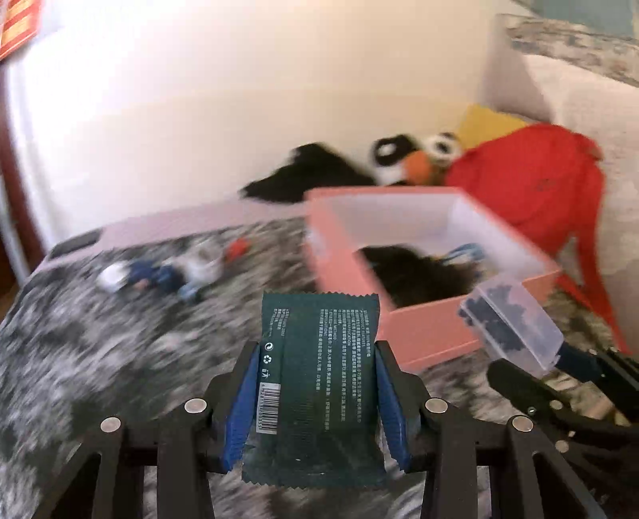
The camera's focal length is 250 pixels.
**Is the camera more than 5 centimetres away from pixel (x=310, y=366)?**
yes

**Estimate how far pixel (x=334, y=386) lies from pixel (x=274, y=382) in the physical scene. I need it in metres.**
0.023

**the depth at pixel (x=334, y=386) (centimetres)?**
9.4

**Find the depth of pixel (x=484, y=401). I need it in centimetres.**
26.2

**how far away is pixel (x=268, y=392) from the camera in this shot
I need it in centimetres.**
9.3

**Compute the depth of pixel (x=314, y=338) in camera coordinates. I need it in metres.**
0.105

